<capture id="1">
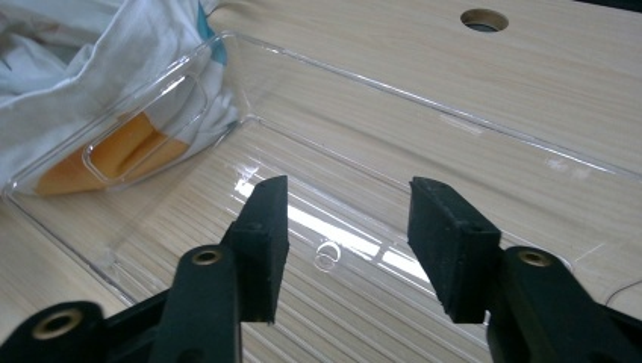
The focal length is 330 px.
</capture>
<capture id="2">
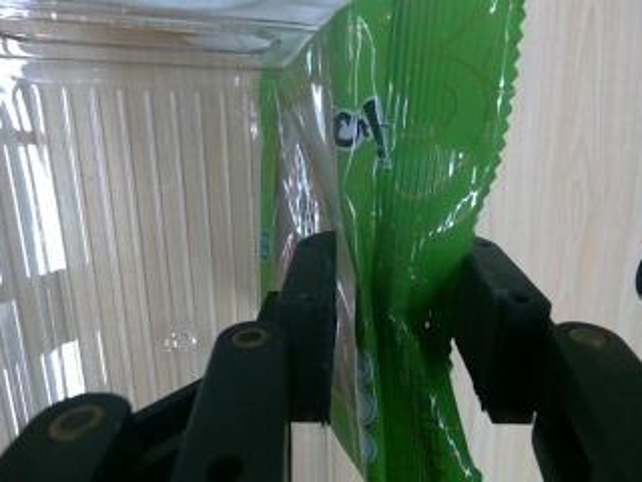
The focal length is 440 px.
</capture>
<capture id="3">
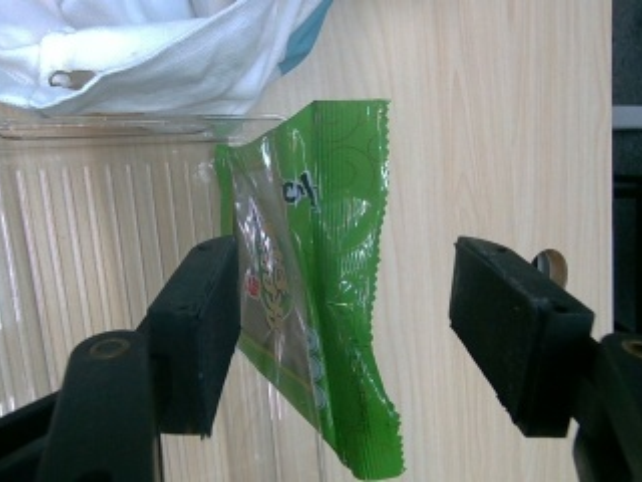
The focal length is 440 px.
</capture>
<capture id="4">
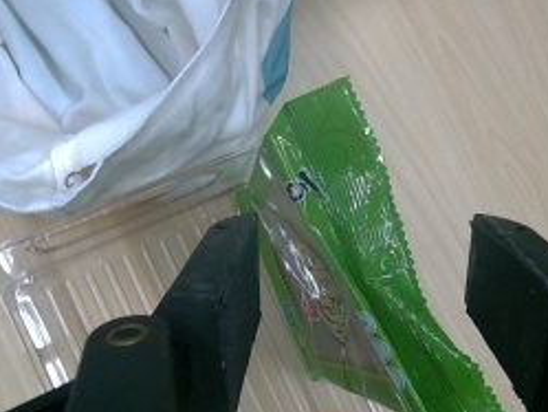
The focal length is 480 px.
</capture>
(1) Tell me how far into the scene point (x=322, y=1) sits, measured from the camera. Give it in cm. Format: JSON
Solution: {"estimate_cm": 31.7}
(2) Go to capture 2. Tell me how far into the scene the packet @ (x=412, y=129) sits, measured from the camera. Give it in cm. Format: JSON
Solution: {"estimate_cm": 8.2}
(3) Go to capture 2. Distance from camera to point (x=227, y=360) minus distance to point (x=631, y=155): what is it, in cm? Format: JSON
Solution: {"estimate_cm": -19.9}
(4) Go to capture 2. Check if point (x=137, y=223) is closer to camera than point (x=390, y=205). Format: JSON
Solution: {"estimate": false}
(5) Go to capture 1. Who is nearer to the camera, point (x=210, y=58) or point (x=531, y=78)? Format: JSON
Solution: {"estimate": "point (x=210, y=58)"}
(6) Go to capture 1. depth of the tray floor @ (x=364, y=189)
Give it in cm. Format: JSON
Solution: {"estimate_cm": 23.4}
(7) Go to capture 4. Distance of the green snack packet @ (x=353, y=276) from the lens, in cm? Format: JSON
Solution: {"estimate_cm": 14.5}
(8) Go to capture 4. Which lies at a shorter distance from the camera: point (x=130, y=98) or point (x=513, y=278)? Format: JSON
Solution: {"estimate": "point (x=513, y=278)"}
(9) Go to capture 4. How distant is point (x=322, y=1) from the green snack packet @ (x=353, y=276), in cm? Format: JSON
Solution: {"estimate_cm": 23.3}
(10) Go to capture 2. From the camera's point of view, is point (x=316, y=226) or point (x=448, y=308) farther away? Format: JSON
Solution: {"estimate": "point (x=316, y=226)"}
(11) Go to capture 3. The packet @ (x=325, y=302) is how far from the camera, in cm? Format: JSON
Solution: {"estimate_cm": 13.3}
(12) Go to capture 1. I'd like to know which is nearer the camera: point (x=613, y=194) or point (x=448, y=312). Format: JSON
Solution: {"estimate": "point (x=448, y=312)"}
